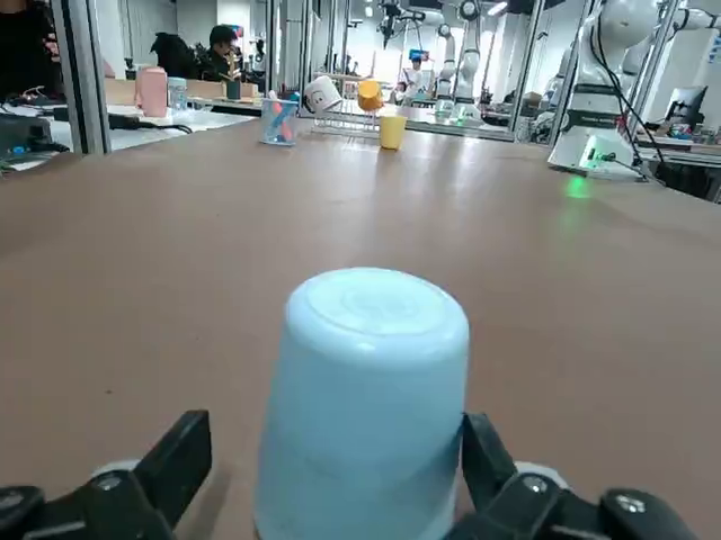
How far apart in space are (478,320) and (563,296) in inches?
4.03

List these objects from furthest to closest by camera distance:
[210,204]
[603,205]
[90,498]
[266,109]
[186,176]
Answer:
[266,109] → [603,205] → [186,176] → [210,204] → [90,498]

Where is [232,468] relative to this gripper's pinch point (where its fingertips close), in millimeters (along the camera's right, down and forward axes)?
(-43, 25, 15)

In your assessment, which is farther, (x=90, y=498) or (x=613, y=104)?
(x=613, y=104)

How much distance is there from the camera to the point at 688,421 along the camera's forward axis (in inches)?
8.93

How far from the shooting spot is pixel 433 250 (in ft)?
1.425

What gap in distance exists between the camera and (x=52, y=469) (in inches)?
6.38

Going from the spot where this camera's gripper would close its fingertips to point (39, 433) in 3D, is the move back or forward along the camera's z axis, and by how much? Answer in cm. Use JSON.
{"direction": "forward", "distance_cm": 2.0}

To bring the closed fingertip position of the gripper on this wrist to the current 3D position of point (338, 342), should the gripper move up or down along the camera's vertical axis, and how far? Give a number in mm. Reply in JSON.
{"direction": "up", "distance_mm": 34}

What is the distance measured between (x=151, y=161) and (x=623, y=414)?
0.713 m

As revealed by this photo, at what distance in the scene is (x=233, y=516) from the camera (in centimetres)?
15.2

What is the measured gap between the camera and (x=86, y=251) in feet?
1.142

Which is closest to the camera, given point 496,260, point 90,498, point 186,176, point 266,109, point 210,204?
point 90,498

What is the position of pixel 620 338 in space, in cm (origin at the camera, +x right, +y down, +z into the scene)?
(18.1, 4.4, 30.5)

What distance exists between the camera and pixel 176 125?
3.770ft

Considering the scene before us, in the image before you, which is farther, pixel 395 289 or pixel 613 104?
pixel 613 104

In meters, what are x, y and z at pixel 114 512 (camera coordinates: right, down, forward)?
(-0.047, 0.045, 0.083)

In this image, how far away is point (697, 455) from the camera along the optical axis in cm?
20.4

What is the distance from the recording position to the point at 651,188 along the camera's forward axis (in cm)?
99.4

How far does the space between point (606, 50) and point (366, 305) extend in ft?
3.888

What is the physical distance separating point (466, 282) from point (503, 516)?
29.5 centimetres

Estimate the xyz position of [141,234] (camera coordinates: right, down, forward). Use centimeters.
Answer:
(-20.1, -3.8, 39.5)

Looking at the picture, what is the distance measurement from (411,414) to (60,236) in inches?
14.89

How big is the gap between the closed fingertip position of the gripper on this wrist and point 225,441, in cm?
5.9

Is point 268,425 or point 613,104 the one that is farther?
point 613,104

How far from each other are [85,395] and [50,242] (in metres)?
0.221

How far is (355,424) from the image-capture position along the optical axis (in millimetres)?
114
